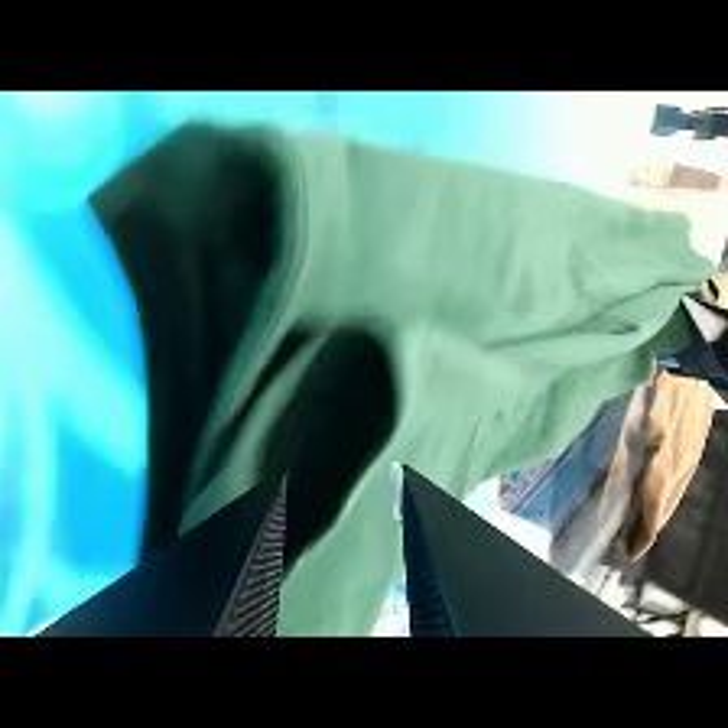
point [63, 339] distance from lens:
0.19 m
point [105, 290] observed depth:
0.20 m
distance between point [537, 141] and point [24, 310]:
0.31 m
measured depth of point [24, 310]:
0.18 m
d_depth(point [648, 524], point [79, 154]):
0.79 m
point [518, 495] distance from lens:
0.56 m
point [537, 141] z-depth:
0.41 m
